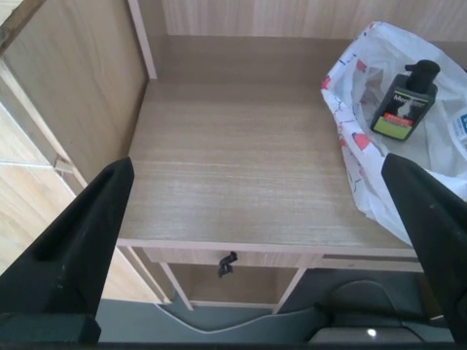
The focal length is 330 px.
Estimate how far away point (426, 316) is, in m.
1.004
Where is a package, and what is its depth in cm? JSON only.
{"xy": [387, 48], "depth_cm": 52.5}
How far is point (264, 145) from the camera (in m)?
0.516
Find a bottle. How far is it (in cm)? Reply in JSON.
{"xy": [409, 98], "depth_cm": 45.4}
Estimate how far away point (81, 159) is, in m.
0.411
